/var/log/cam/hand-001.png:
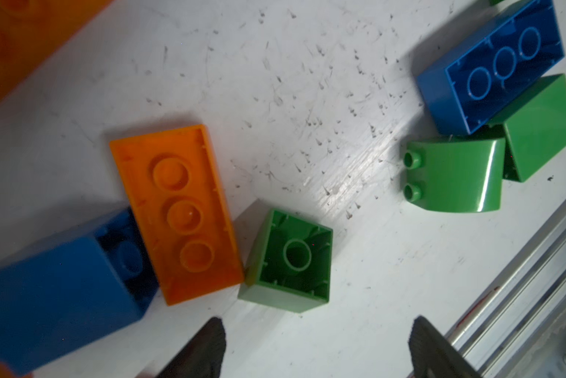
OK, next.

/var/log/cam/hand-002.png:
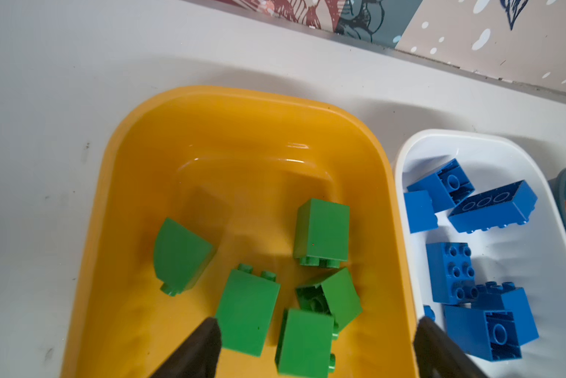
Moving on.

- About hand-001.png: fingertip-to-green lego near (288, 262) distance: 26mm
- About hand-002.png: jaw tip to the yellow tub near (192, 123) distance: 135mm
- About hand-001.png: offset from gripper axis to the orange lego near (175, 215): 54mm left / 34mm up
